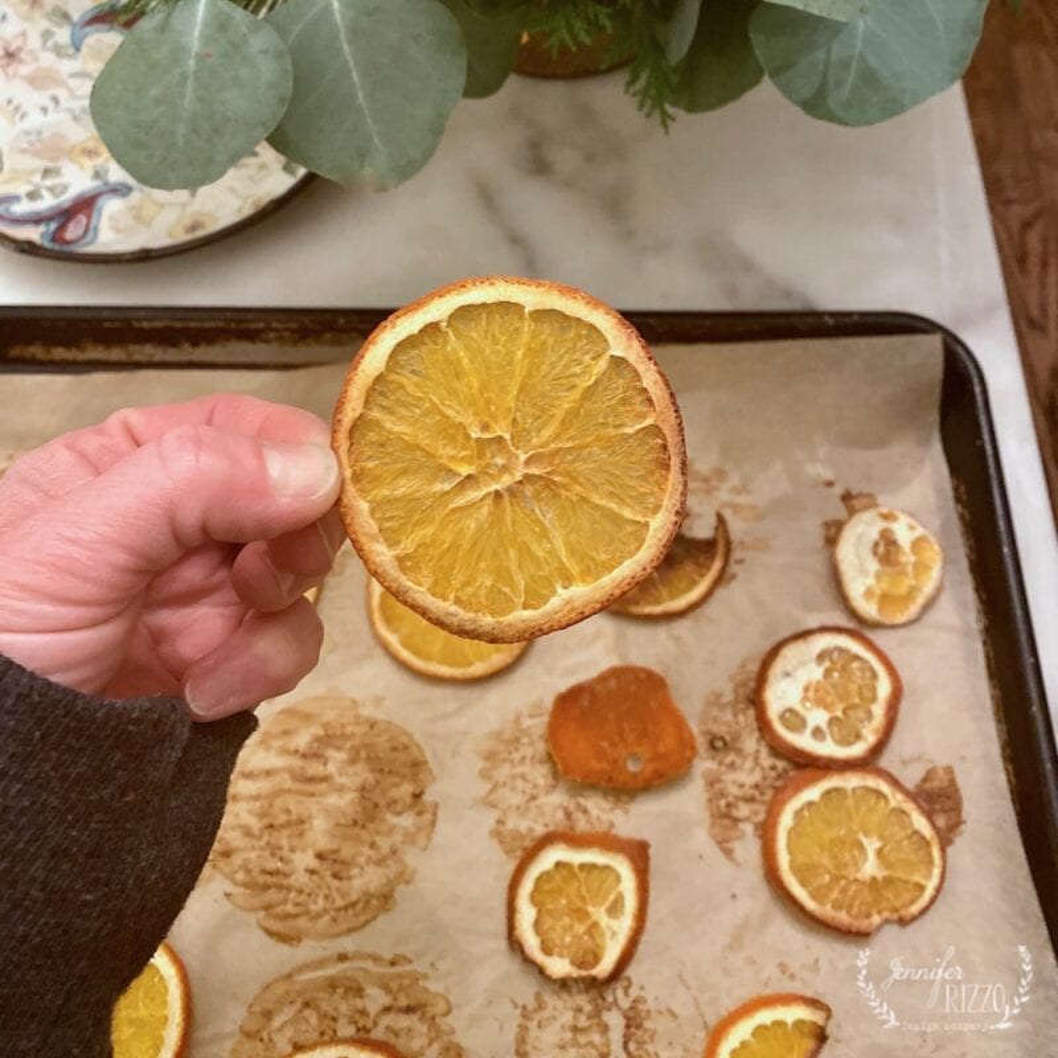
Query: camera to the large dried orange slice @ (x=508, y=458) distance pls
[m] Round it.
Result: The camera is 0.32 meters from the large dried orange slice @ (x=508, y=458).
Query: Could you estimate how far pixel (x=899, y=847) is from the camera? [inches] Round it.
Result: 15 inches, roughly.
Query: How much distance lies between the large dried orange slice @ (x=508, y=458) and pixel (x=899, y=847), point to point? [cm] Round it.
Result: About 15 centimeters, straight-line.
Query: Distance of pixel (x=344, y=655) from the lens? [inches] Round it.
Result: The camera is 16 inches from pixel (x=344, y=655).
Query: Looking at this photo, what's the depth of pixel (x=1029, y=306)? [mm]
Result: Its depth is about 445 millimeters.
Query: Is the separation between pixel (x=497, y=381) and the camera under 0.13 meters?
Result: no
